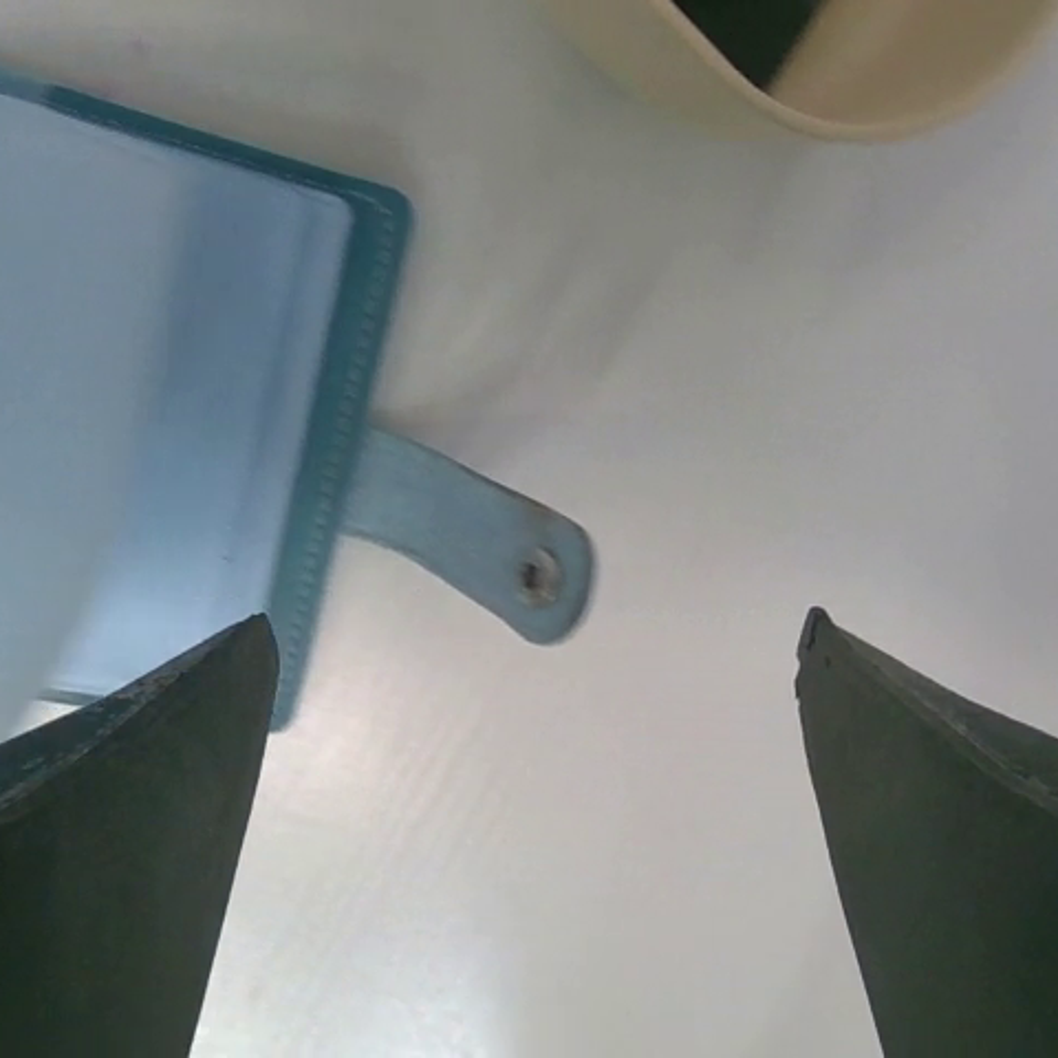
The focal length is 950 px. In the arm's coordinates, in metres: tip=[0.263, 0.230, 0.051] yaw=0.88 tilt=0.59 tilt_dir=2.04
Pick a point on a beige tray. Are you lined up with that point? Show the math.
Beige tray: at (704, 89)
Going straight down, the gripper lands at: (478, 542)
Gap right in the picture ≈ 0.027 m
Gap up in the picture ≈ 0.079 m
Picture right, in the arm's axes = (cos(yaw), sin(yaw)) = (cos(0.88), sin(0.88)) = (0.637, 0.771)
Picture up, in the arm's axes = (-sin(yaw), cos(yaw)) = (-0.771, 0.637)
Move = gap right × picture right + gap up × picture up = 0.027 × (0.637, 0.771) + 0.079 × (-0.771, 0.637) = (-0.044, 0.071) m
Goal = tip + move = (0.263, 0.230) + (-0.044, 0.071) = (0.219, 0.301) m
Distance to move = √((-0.044)² + 0.071²) = 0.084 m
Lined up (within 0.02 m)? 0.084 ≥ 0.02, so no
